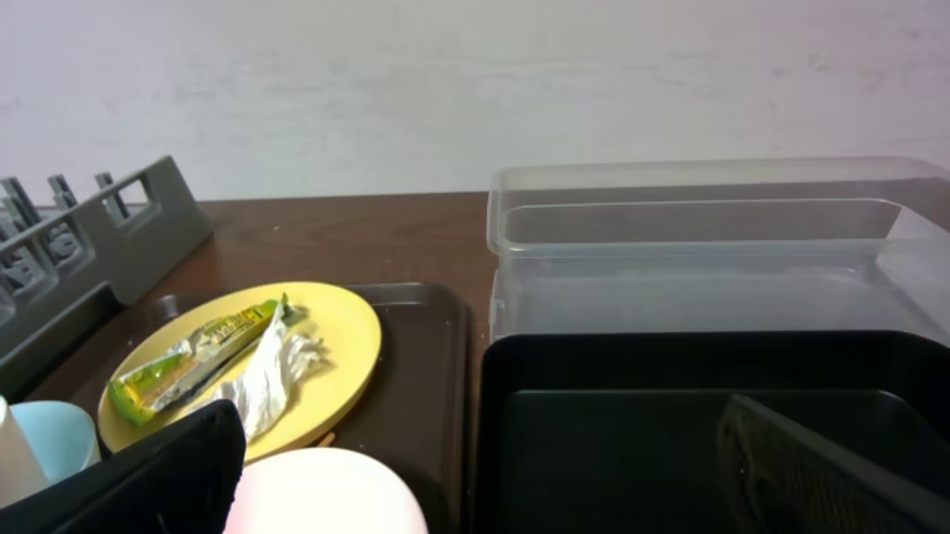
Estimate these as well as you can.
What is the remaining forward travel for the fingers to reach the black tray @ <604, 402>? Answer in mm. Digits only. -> 171
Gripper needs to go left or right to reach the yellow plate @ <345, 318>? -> left
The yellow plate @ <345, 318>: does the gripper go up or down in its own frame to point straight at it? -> down
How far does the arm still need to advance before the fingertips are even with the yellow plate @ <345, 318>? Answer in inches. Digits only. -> 10.1
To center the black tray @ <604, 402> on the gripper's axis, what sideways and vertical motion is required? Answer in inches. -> 3.3 to the right, then 5.3 down
